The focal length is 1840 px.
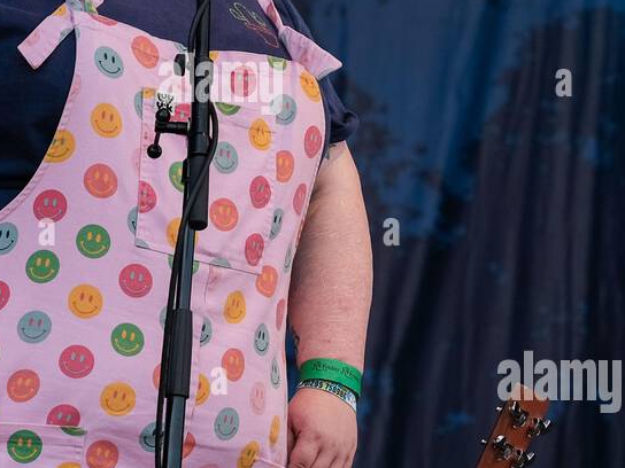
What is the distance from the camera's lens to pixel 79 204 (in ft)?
6.80

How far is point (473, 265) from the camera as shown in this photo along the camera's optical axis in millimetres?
4949

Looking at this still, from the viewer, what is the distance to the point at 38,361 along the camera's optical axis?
2023 mm

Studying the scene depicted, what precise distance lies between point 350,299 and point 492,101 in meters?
2.64

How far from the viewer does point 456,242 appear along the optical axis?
4940mm

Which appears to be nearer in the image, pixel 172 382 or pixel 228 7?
pixel 172 382

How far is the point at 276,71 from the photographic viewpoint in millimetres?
2261

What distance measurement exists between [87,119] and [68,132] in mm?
27

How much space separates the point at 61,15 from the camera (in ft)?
6.96

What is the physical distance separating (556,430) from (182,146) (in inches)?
118

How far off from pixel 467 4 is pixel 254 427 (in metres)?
3.04

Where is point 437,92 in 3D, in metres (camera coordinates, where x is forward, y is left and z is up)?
(4.97, -0.34, 0.38)

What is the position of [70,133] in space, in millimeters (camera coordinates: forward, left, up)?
(2089, 276, 115)

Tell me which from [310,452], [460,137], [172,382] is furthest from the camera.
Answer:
[460,137]

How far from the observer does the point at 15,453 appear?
2008 millimetres

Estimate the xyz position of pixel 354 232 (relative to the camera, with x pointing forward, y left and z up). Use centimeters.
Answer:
(245, -6, 0)

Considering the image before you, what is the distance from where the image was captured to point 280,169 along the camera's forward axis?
2226 mm

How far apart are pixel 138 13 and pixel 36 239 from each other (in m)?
0.32

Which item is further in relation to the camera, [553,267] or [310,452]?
[553,267]

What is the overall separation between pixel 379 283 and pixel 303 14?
2.43 ft

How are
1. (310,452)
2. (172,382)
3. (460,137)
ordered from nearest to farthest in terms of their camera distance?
(172,382) < (310,452) < (460,137)

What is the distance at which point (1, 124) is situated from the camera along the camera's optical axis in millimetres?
2108

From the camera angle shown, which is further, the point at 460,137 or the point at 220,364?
the point at 460,137
